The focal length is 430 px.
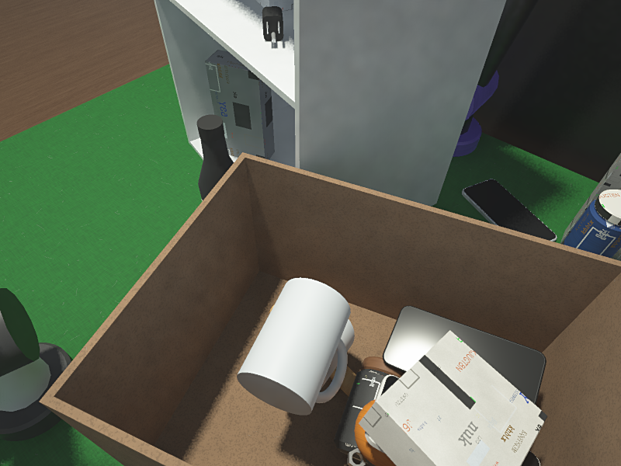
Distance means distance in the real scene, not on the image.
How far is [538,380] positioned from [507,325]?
98 mm

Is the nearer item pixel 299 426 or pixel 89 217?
pixel 299 426

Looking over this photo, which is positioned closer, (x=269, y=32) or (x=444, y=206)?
(x=269, y=32)

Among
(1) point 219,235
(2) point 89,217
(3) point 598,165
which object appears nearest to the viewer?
(1) point 219,235

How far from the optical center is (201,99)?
786 millimetres

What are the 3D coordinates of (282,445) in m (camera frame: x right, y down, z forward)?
(-0.032, 0.241, 0.484)

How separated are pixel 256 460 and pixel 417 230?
0.310 m

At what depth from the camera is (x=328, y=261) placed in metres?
0.555

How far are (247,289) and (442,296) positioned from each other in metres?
0.271

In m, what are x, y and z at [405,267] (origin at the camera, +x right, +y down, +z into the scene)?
(0.112, 0.041, 0.504)

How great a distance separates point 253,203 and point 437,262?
0.754 ft

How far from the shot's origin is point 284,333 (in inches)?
14.54

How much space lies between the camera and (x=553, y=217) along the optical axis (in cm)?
72.8

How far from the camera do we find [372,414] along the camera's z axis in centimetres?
33.8

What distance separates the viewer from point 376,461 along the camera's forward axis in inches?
14.89

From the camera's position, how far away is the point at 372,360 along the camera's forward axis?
18.87 inches

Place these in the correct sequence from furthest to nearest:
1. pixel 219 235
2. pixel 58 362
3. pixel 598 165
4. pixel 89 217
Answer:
pixel 598 165, pixel 89 217, pixel 58 362, pixel 219 235

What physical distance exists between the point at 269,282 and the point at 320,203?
19.4cm

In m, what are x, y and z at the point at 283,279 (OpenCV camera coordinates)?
(-0.040, 0.068, 0.631)

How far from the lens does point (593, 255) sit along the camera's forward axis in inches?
15.53

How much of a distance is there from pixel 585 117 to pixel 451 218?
1.827ft

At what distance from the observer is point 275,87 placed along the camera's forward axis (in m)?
0.435
